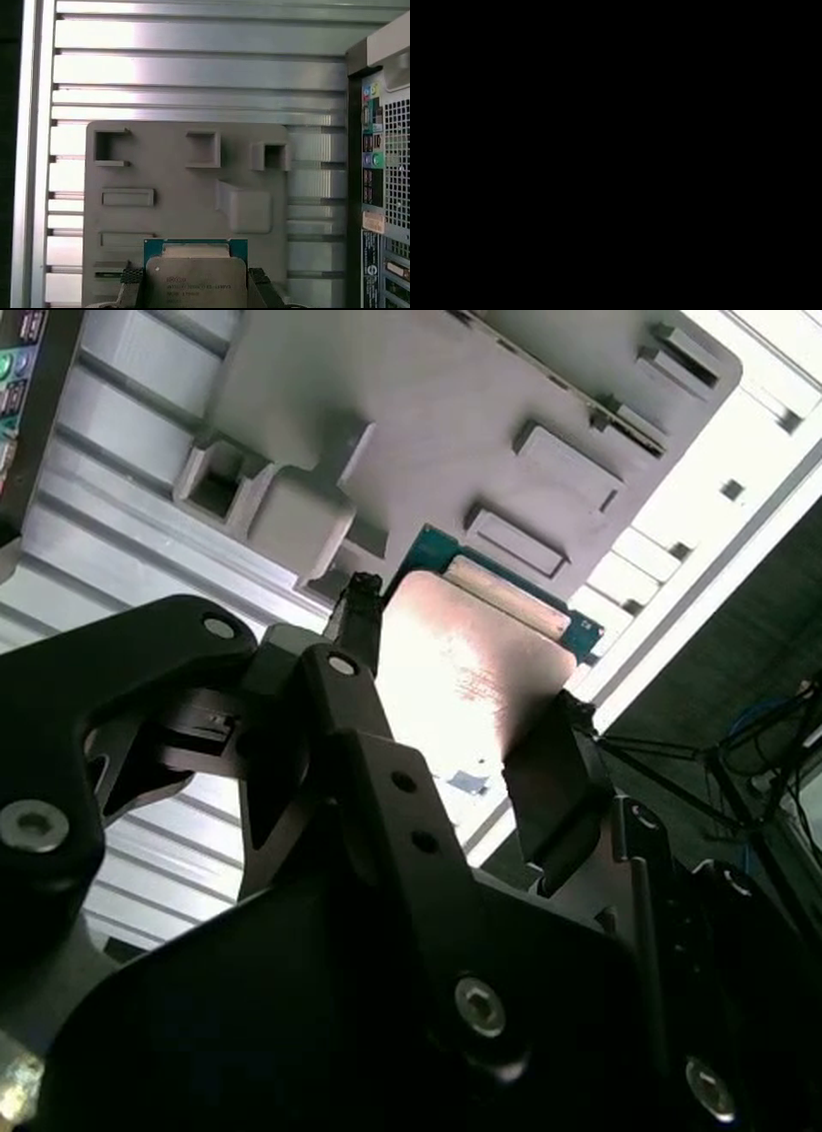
Which object, the point at (18, 34) or the ribbed metal tabletop at (202, 28), has more distance to the camera?
(a) the point at (18, 34) (b) the ribbed metal tabletop at (202, 28)
(a)
How far would I have to move to get from the grey plastic fixture block at (184, 183) to the ribbed metal tabletop at (202, 28) in a straight line?
(a) 0.173 m (b) 0.098 m
(a)
What's the camera's distance to the grey plastic fixture block at (184, 183)?
(a) 0.583 m (b) 0.388 m
(b)
What's the depth of the point at (326, 66) in this frame?
(a) 0.411 m (b) 0.869 m
(a)
For this image, determine the depth of the point at (192, 105).
(a) 0.653 m (b) 0.243 m (c) 0.398 m (d) 1.070 m
(c)
Let me know the depth of the point at (173, 138).
(a) 0.982 m (b) 0.618 m (c) 0.389 m
(c)
camera to the point at (166, 299) distance pls
(a) 0.073 m (b) 0.152 m (c) 0.035 m (d) 0.315 m
(b)
